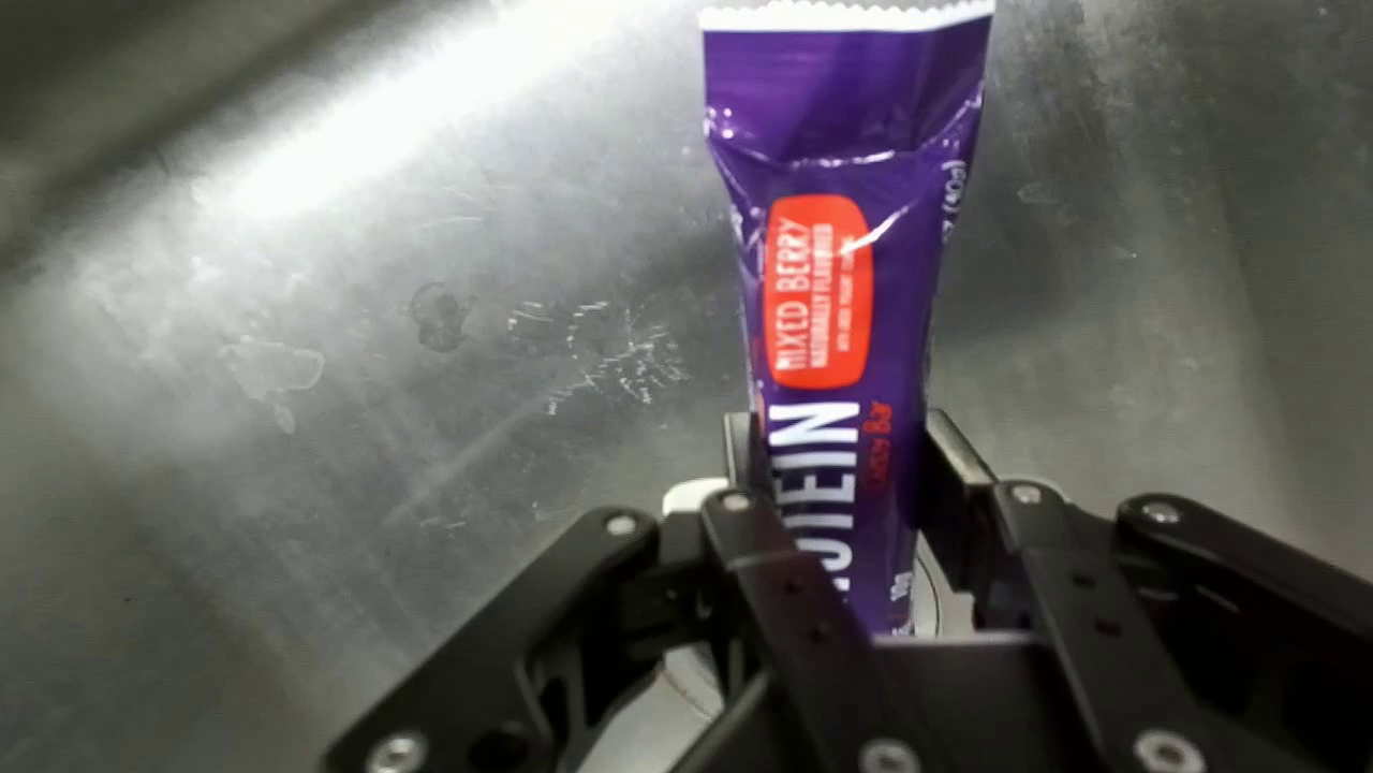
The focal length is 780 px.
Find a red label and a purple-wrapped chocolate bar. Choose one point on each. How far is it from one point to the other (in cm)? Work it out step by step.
Red label: pixel (817, 261), depth ~ 13.4 cm
Purple-wrapped chocolate bar: pixel (841, 84), depth ~ 12.1 cm
Difference in the image plane ~ 2.5 cm
Depth difference = 13.4 - 12.1 = 1.3 cm
Straight-line distance = sqrt(difference in the image plane**2 + depth difference**2) = sqrt(2.5**2 + 1.3**2) = 2.8 cm
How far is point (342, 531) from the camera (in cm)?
30.3
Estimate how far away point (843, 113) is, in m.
0.123
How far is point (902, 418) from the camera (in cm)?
14.7
